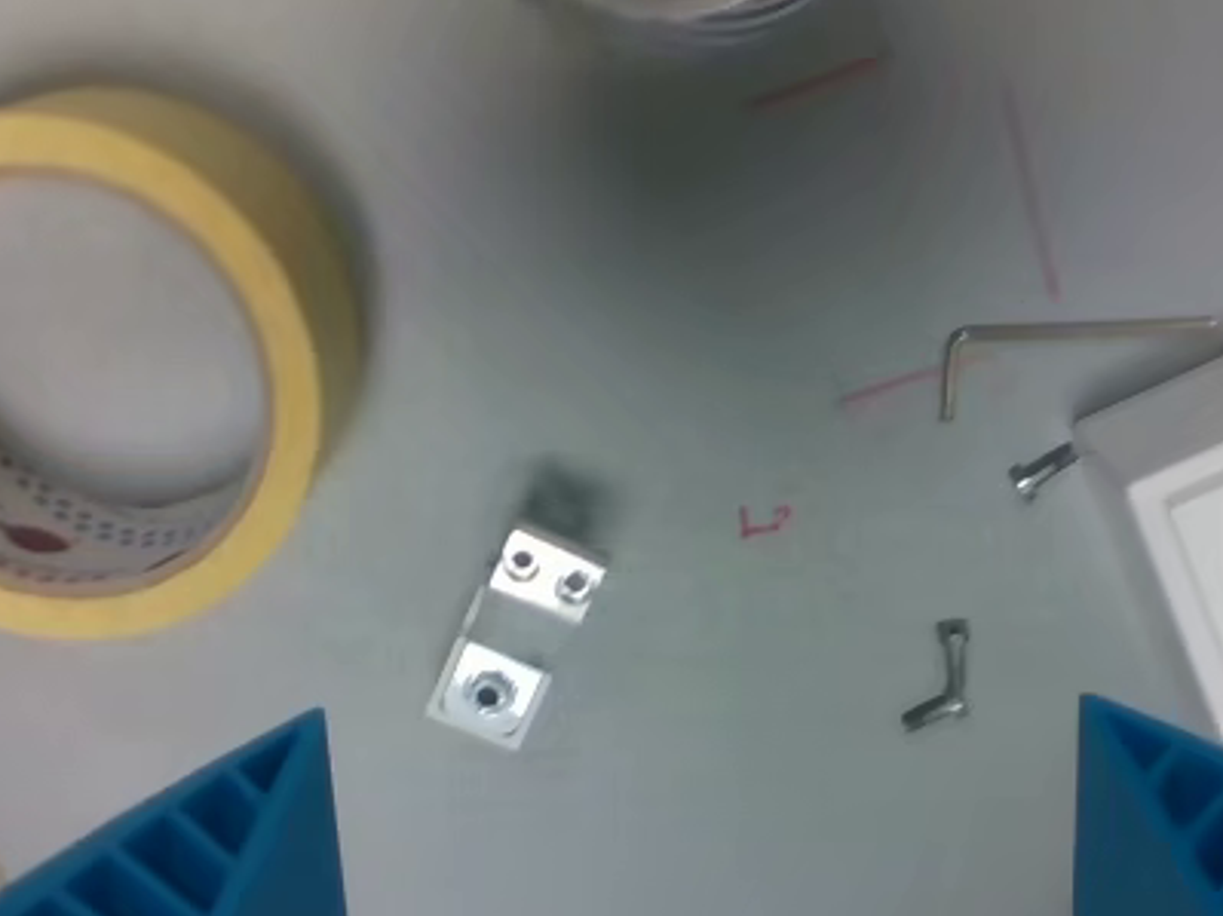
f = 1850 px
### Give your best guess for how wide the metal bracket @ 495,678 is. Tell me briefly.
The span of the metal bracket @ 495,678 from edge to edge is 22 mm.

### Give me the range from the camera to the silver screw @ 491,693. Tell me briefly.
Seen from the camera, the silver screw @ 491,693 lies at a depth of 407 mm.

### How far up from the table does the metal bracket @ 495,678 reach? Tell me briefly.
As it sits, the metal bracket @ 495,678 is 31 mm tall.

